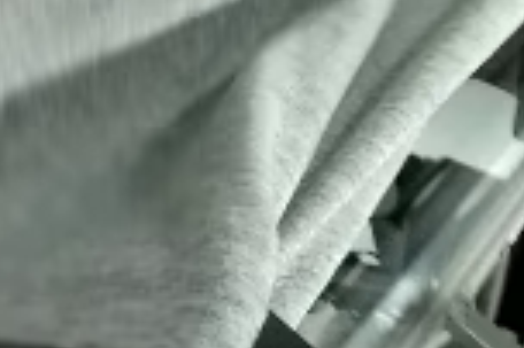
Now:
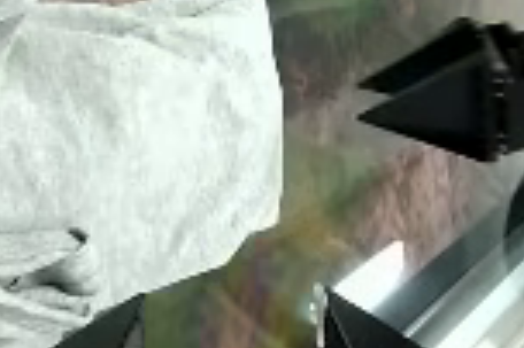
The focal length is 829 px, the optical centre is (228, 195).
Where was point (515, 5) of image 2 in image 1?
out of view
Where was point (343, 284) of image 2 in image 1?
[447, 94]
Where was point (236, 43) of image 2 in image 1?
out of view
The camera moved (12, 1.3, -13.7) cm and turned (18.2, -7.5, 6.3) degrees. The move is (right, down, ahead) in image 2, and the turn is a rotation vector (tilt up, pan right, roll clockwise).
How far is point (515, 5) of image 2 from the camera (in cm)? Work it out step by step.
Match in image 1: out of view, so can't triangulate
Depth: about 80.4 cm
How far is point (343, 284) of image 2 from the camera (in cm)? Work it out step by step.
Match in image 1: (447, 94)
Lens distortion: small
Without the rotation = (447, 94) rotated by (-18.2, 7.5, -6.3) degrees = (572, 330)
Disparity in x = 572 - 343 = 229 px
Pixels from centre = 572 - 228 = 344 px
Depth = (focal length * move right - pixels from centre * move ahead) / disparity = (829 * 12 - 344 * (-13.7)) / 229 = (9948 - (-4712.8)) / 229 = 14660.8 / 229 = 64.0 cm
